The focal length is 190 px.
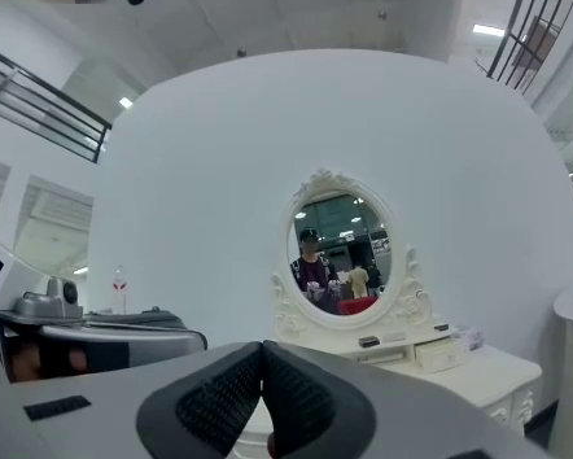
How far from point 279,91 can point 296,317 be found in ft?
4.487

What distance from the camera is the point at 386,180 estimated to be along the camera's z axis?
866 millimetres

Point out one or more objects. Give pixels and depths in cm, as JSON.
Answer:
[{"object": "vanity", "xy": [428, 357], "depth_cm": 47.9}]

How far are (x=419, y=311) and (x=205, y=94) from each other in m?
2.079

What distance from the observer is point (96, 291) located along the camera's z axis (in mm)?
1276

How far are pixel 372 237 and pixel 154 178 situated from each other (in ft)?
5.125

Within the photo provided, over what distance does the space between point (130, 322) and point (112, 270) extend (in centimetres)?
110.5

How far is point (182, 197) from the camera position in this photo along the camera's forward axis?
117.9 centimetres

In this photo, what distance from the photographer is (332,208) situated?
0.939 meters

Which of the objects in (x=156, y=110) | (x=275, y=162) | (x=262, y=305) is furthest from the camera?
(x=156, y=110)

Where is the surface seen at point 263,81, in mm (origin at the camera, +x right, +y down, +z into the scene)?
(-140, -1098, 1273)

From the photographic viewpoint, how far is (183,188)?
1.197m

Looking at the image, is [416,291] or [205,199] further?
[205,199]

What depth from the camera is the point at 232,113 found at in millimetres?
1253

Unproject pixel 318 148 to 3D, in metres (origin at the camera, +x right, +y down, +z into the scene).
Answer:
(0.169, -0.420, 0.993)

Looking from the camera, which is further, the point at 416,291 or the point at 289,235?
the point at 289,235

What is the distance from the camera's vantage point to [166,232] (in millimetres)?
1145

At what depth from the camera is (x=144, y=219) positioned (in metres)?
1.252
